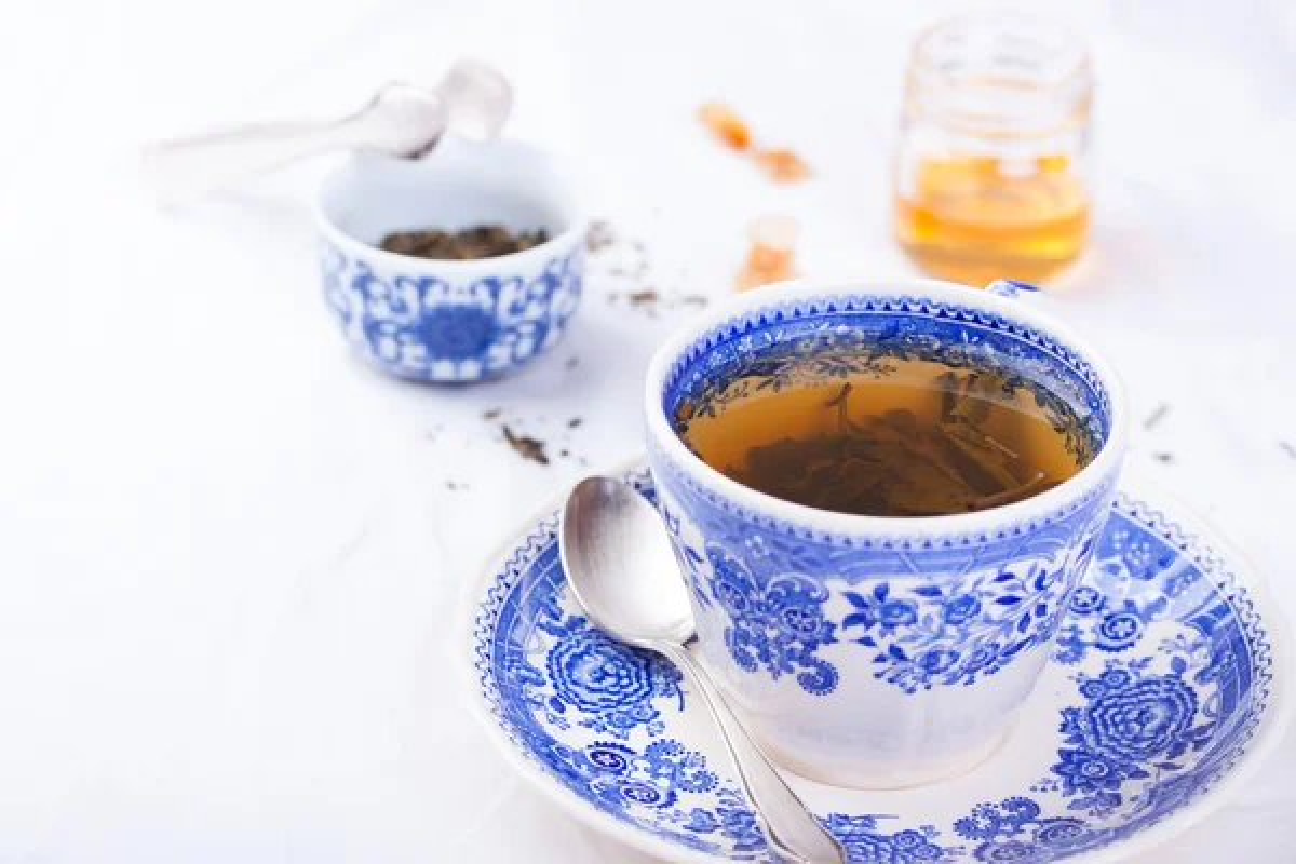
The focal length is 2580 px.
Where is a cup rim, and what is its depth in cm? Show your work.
Pixel: (886, 525)
Opposite edges: (644, 396), (1124, 430)
Size in the image = √((1124 - 644)² + (430 - 396)²) = 481 px
Physical size ≈ 8.4 cm
Distance from the camera = focal length · physical size / size in the image = 2580 · 8.4 / 481 = 45.1 cm
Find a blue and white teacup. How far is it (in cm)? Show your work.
Pixel: (878, 584)
Opposite edges: (878, 787), (882, 286)
Size in the image = √((882 - 878)² + (787 - 286)²) = 501 px
Physical size ≈ 9.1 cm
Distance from the camera = focal length · physical size / size in the image = 2580 · 9.1 / 501 = 46.9 cm
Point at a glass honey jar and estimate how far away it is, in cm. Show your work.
Pixel: (994, 150)
Opposite edges: (983, 284), (1005, 14)
Size in the image = √((1005 - 983)² + (284 - 14)²) = 271 px
Physical size ≈ 7.3 cm
Distance from the camera = focal length · physical size / size in the image = 2580 · 7.3 / 271 = 69.5 cm
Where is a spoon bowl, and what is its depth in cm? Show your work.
Pixel: (610, 571)
Opposite edges: (582, 482), (666, 640)
Size in the image = √((666 - 582)² + (640 - 482)²) = 179 px
Physical size ≈ 3.6 cm
Distance from the camera = focal length · physical size / size in the image = 2580 · 3.6 / 179 = 51.9 cm
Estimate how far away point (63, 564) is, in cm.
57.4
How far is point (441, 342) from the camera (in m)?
0.630
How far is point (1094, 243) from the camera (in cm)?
71.6
